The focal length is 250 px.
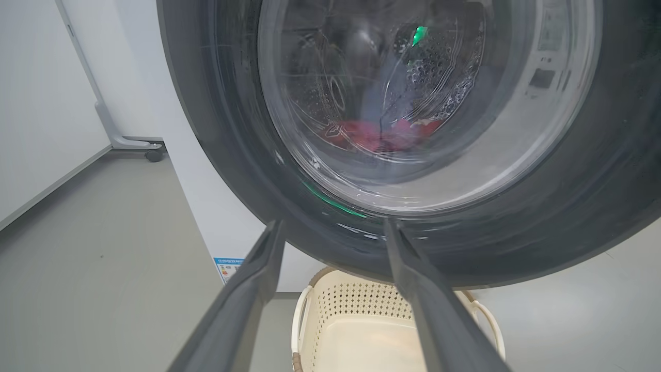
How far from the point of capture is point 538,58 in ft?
0.886

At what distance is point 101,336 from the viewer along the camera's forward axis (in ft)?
1.406

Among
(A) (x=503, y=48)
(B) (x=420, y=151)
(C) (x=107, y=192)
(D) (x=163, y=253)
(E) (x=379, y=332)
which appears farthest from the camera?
(C) (x=107, y=192)

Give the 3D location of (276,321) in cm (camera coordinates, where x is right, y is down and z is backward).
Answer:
(-9.6, 25.7, -46.5)

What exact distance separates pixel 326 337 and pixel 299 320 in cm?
14.9

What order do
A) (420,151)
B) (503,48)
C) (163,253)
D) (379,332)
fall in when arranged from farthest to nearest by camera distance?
(163,253), (379,332), (420,151), (503,48)

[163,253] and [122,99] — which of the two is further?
[122,99]

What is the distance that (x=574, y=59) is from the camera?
0.256 meters

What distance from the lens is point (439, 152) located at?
0.346 metres

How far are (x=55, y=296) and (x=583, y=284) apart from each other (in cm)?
113.6

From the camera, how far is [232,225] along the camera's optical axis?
1.274ft

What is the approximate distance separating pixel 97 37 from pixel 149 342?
806mm

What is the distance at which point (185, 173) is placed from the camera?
335 millimetres

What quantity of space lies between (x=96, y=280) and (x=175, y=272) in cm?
16.3

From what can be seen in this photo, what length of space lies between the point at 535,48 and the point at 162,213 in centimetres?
84.6

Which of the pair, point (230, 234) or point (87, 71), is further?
point (87, 71)

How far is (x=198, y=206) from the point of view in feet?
1.206

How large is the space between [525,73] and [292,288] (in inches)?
19.08

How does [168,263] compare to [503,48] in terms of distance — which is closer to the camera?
[503,48]

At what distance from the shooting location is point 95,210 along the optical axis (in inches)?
27.69

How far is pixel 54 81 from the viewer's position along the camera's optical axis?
0.661m

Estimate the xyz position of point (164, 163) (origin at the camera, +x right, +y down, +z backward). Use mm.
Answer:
(-604, -68, -931)

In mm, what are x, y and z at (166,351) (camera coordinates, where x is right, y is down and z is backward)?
(-271, 284, -414)
